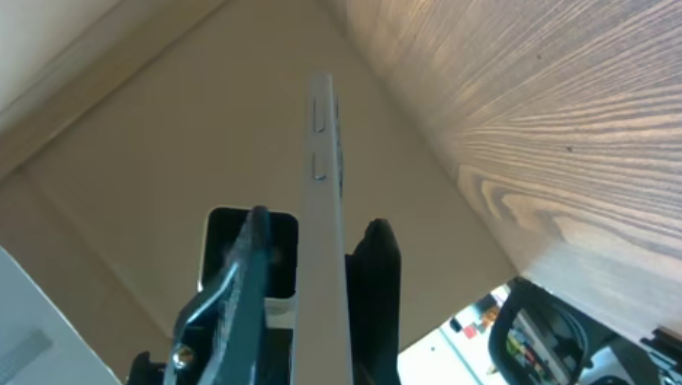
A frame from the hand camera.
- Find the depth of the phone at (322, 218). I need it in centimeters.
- 9.7 centimetres
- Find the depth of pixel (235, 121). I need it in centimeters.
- 79.7 centimetres
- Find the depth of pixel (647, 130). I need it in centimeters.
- 25.7 centimetres
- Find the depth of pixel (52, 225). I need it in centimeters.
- 81.7 centimetres
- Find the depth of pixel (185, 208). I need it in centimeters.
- 81.3 centimetres
